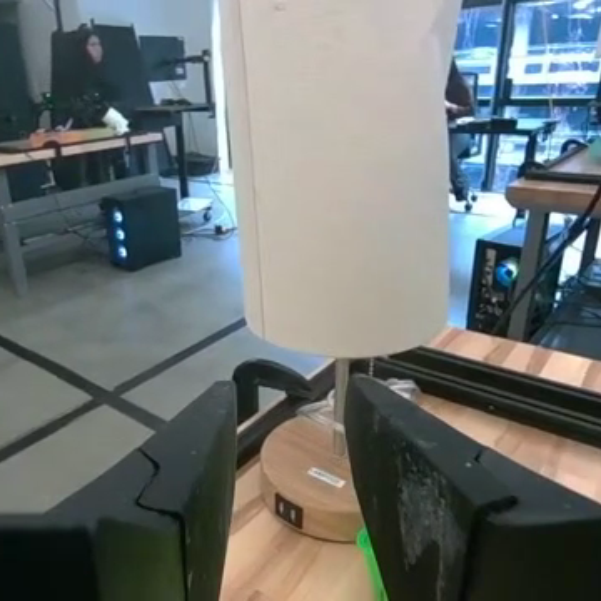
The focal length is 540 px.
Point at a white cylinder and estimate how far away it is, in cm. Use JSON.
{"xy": [338, 64], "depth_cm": 30.3}
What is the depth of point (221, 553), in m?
0.084
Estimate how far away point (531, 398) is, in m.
0.582
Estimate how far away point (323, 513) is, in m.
0.424
